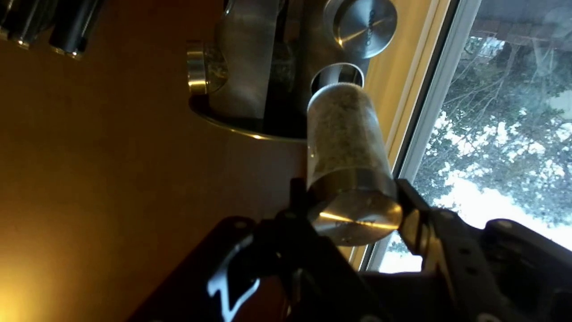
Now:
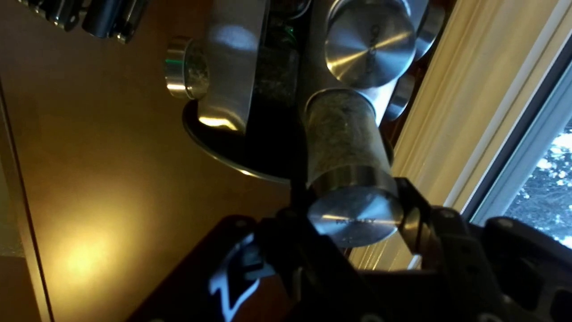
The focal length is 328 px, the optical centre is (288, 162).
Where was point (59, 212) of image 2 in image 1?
out of view
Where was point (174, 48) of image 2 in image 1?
[192, 50]
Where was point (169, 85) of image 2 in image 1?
[190, 82]
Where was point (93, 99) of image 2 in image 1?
[32, 123]
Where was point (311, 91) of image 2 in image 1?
[314, 71]
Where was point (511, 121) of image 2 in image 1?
[416, 93]
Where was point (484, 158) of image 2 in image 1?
[402, 123]
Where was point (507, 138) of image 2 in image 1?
[415, 105]
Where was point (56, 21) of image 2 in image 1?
[21, 40]
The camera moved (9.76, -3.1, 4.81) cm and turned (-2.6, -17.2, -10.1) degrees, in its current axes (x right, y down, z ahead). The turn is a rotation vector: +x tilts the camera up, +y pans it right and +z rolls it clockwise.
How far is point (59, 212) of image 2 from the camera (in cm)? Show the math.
Same point in image 1: out of view, so can't triangulate
Depth by eye: about 57.6 cm
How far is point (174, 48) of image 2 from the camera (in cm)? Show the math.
Same point in image 1: (192, 50)
Lens distortion: small
With the camera's turn undone = (192, 50) rotated by (2.6, 17.2, 10.1) degrees = (314, 31)
Parallax in x = 314 - 174 = 140 px
Pixels from centre = 314 - 288 = 26 px
Depth = (focal length * move right - pixels from centre * move ahead) / parallax = (328 * 9.76 - 26 * 4.81) / 140 = (3201.28 - 125.06) / 140 = 3076.22 / 140 = 22.0 cm
